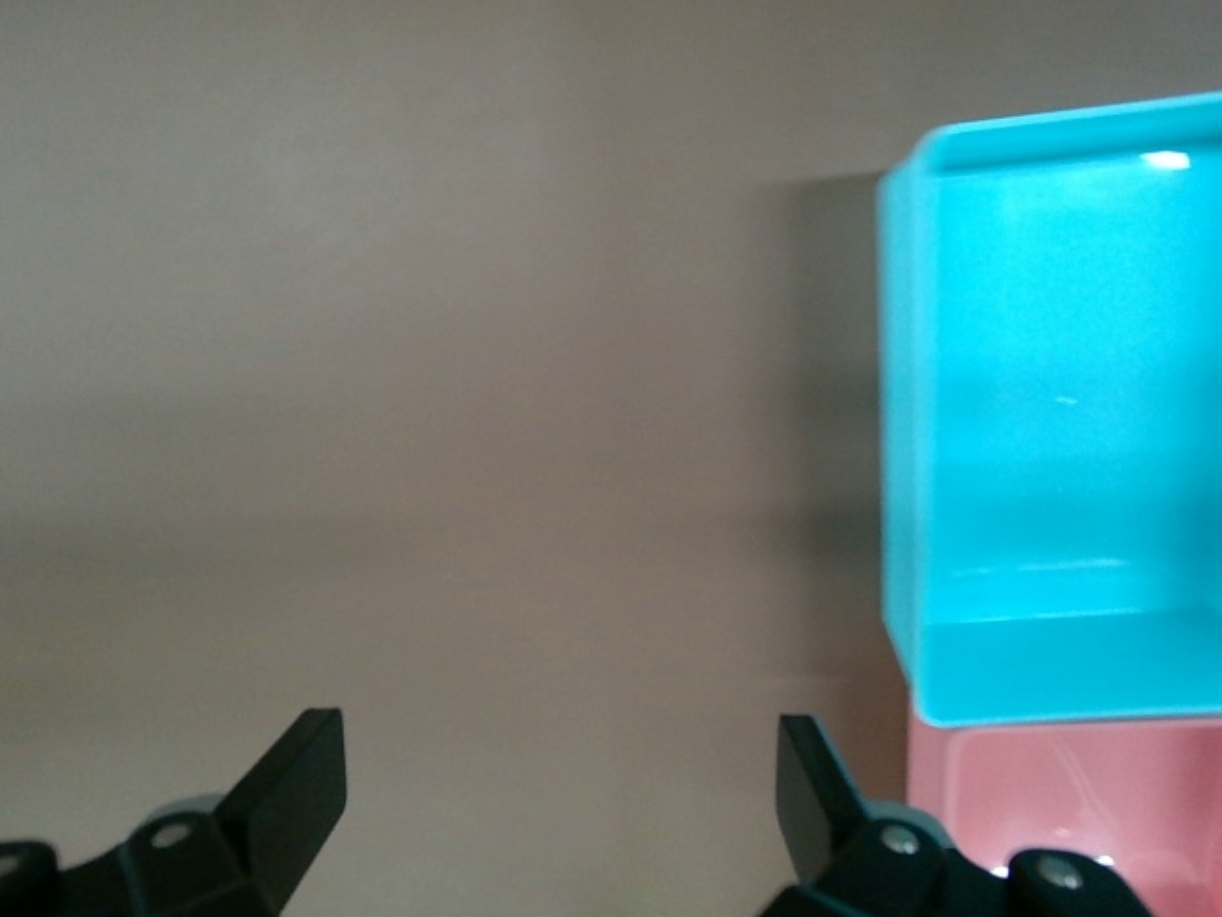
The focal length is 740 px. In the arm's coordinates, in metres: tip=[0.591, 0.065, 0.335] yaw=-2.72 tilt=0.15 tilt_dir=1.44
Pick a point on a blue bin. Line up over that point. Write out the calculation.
Blue bin: pixel (1051, 253)
Going straight down, the gripper lands at: (633, 430)
Offset right in the picture ≈ 0.256 m
Offset up in the picture ≈ 0.111 m
Picture right, in the arm's axes = (cos(yaw), sin(yaw)) = (cos(-2.72), sin(-2.72)) = (-0.912, -0.409)
Picture up, in the arm's axes = (-sin(yaw), cos(yaw)) = (0.409, -0.912)
Move = offset right · picture right + offset up · picture up = 0.256 · (-0.912, -0.409) + 0.111 · (0.409, -0.912) = (-0.188, -0.206) m
New position = tip + move = (0.591, 0.065) + (-0.188, -0.206) = (0.403, -0.141) m
Distance to move = √((-0.188)² + (-0.206)²) = 0.279 m
Lined up to begin with (within 0.02 m)? 0.279 ≥ 0.02, so no
